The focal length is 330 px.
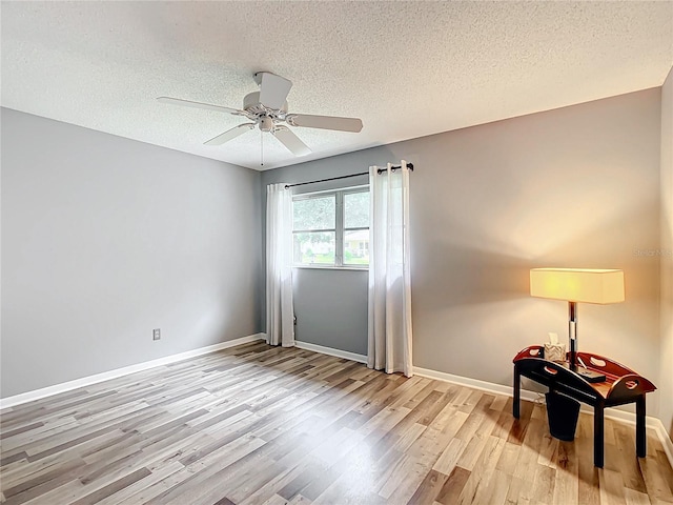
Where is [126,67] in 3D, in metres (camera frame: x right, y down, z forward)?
(-1.37, -1.21, 2.13)

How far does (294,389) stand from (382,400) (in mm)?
822

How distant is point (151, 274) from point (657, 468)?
177 inches

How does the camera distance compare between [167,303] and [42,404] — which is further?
[167,303]

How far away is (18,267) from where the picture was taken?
280 centimetres

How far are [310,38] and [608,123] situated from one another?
236 cm

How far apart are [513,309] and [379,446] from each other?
1674mm

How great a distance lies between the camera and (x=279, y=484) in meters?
1.82

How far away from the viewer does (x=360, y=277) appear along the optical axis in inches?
155

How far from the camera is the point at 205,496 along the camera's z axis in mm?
1734

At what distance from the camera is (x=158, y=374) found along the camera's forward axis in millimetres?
3480

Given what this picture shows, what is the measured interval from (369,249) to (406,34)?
87.3 inches

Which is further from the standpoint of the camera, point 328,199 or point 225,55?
point 328,199

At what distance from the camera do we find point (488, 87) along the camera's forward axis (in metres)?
2.38

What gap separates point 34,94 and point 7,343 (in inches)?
80.4

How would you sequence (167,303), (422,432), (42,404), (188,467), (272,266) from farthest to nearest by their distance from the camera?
1. (272,266)
2. (167,303)
3. (42,404)
4. (422,432)
5. (188,467)

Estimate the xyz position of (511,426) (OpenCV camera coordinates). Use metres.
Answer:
(1.30, 1.29, 2.42)

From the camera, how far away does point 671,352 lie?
2.09 metres

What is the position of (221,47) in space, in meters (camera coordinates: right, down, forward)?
(-0.68, -1.20, 1.91)

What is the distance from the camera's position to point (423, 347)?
3.43 metres

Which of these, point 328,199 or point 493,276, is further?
point 328,199

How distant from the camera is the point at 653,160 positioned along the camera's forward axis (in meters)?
2.37

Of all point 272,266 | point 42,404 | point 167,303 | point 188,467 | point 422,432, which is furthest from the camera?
point 272,266
